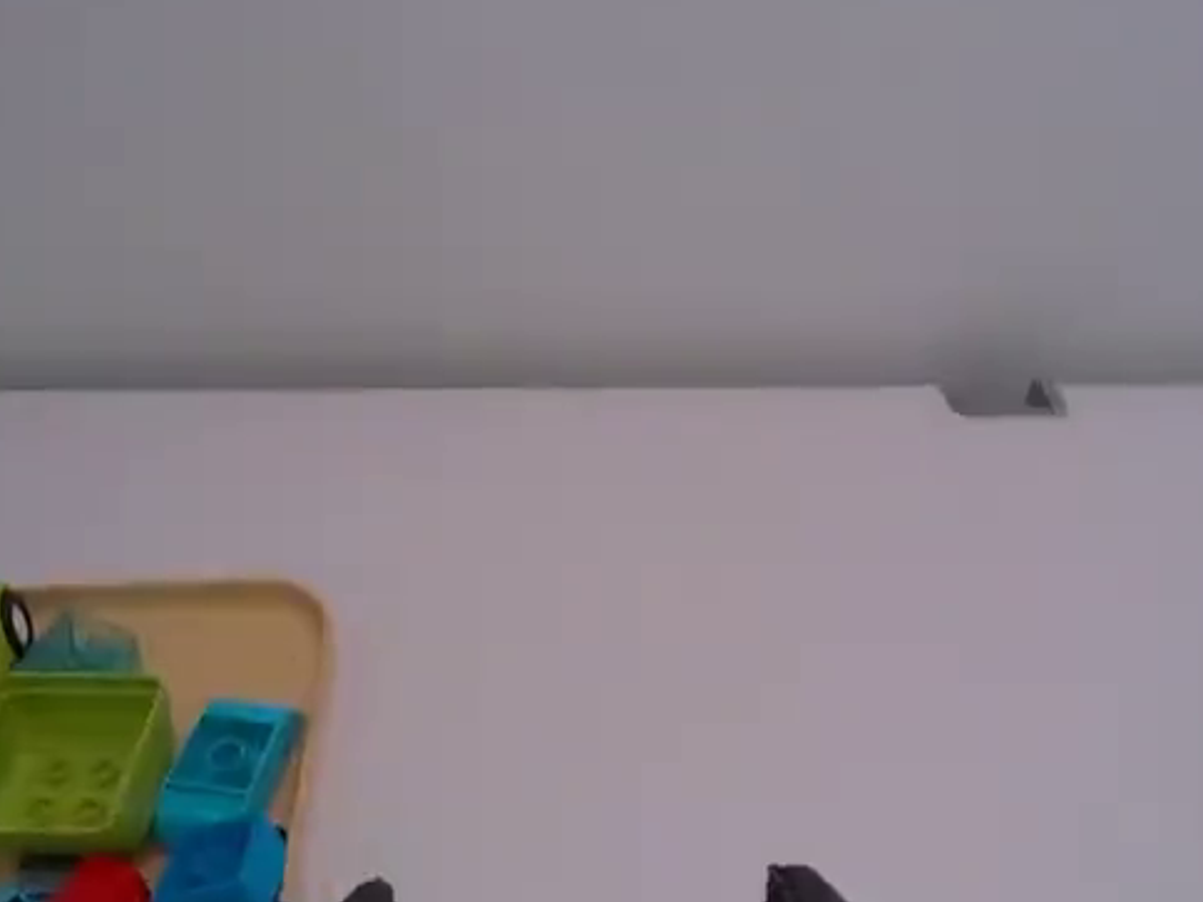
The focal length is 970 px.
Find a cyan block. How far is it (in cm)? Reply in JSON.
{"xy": [227, 769], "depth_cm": 34.4}
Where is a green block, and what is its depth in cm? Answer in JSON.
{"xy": [55, 764], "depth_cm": 33.6}
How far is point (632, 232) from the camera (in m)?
0.520
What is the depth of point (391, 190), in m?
0.501
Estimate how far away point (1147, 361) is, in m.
0.585
